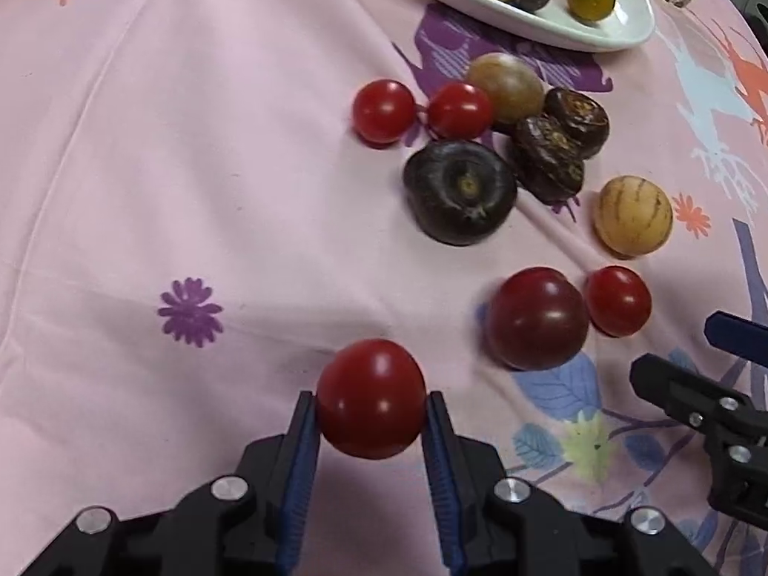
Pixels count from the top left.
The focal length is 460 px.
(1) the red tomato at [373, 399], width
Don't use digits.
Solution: Three centimetres
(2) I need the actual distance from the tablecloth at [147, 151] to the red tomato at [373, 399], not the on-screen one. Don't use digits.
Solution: Fifteen centimetres
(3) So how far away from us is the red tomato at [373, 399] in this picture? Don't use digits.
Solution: Eleven centimetres
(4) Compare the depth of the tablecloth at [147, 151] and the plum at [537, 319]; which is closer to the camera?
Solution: The plum
